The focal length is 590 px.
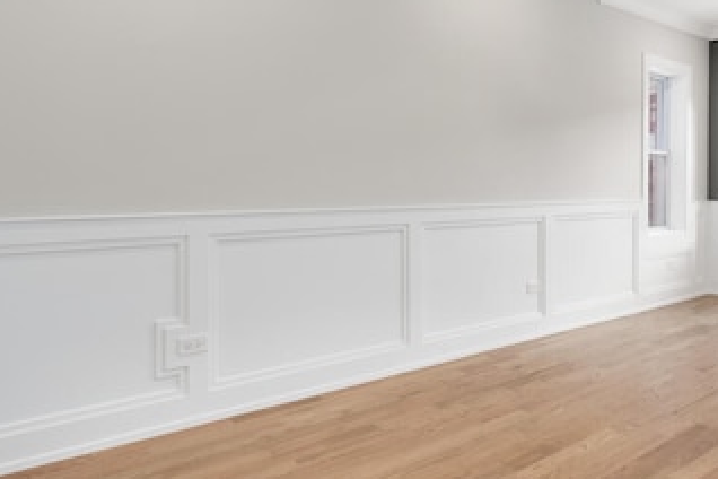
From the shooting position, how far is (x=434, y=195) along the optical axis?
3.80 meters

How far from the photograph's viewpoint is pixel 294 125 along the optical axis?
3.28 meters

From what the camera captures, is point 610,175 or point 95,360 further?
point 610,175

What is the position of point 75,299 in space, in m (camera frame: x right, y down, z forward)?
(-1.17, 0.24, 2.88)

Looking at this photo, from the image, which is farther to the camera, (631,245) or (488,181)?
(631,245)

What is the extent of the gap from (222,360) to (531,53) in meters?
2.96

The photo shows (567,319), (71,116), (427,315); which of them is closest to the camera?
(71,116)

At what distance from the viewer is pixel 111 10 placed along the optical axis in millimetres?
2819

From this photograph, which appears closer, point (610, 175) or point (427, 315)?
point (427, 315)

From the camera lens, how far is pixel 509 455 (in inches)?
101

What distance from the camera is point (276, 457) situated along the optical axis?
2750 millimetres

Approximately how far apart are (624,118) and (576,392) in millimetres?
2776

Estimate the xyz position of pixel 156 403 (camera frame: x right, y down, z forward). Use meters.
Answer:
(-0.89, 0.75, 3.06)

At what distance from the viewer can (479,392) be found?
335 cm

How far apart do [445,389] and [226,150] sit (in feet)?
5.81

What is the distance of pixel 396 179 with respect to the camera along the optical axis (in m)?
3.64

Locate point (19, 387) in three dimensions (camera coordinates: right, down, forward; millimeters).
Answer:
(-1330, 587, 2796)

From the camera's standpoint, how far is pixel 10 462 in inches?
110

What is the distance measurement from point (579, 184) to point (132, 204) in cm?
327

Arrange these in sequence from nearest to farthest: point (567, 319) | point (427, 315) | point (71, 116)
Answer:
point (71, 116), point (427, 315), point (567, 319)

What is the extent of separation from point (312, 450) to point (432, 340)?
1310mm

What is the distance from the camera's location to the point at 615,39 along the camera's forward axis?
15.6 feet

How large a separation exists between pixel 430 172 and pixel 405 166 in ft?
0.66
